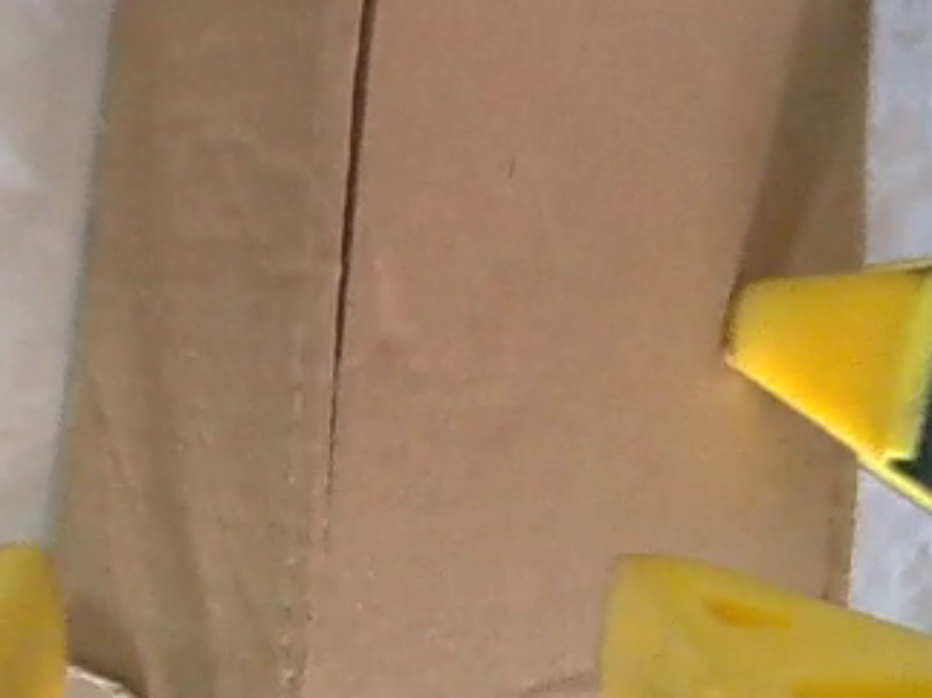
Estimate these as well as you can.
Q1. Gripper needs to face the cardboard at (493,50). What's the shift across and up/down? Answer in a sentence.
A1. The gripper is lined up with the cardboard once it moves 22 mm to the right and 21 mm up.

Q2. How far should the end effector advance along its axis to be level with the cardboard? Answer in a sentence.
A2. The forward distance from the fingertips along the gripper's pointing direction to the cardboard is 80 mm.

